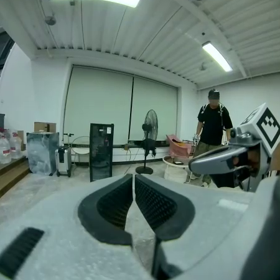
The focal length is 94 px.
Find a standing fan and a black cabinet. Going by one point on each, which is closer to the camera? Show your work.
Standing fan: at (151, 127), depth ≈ 207.8 cm
Black cabinet: at (101, 152), depth ≈ 149.7 cm
Depths: 149.7 < 207.8
Closer to the camera: black cabinet
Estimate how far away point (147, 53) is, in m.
2.085
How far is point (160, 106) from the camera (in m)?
3.061
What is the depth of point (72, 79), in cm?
207.0
